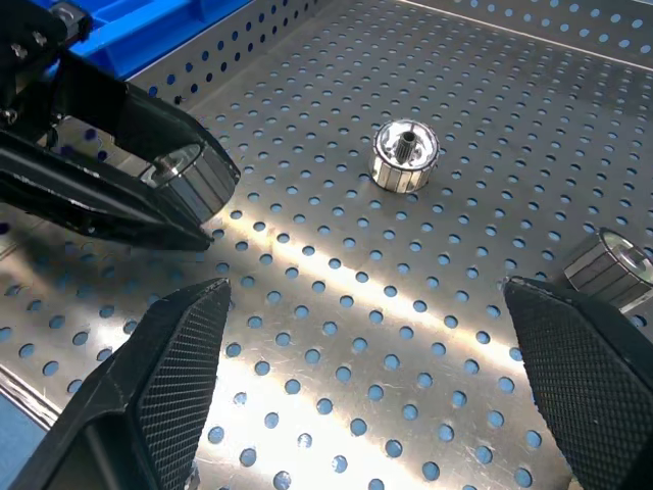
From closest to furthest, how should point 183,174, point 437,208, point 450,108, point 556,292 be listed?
1. point 556,292
2. point 183,174
3. point 437,208
4. point 450,108

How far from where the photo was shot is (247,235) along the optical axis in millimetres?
231

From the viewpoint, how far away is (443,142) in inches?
11.30

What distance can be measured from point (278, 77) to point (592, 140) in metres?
0.24

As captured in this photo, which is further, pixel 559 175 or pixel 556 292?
pixel 559 175

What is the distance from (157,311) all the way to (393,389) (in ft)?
0.46

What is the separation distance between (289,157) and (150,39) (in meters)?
0.11

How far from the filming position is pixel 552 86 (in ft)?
1.10

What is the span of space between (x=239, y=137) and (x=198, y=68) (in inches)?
2.11

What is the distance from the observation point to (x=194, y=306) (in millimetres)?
79

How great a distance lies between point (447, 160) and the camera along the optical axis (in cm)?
27.6

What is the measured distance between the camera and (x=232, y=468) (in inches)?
6.53

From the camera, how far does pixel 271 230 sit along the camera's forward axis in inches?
9.20

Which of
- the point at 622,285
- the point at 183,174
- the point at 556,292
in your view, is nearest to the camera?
the point at 556,292

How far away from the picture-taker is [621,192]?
0.27 metres

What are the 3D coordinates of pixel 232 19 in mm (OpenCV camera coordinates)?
(-60, -155, 279)

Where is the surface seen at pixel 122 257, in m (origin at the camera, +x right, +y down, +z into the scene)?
(-0.107, 0.008, 0.221)

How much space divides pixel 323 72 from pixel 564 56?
224mm

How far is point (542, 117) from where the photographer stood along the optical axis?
0.31 meters

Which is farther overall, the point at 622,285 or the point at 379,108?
the point at 379,108

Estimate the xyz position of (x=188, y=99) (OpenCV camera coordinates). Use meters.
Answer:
(-0.090, -0.100, 0.280)

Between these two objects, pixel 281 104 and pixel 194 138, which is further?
pixel 281 104
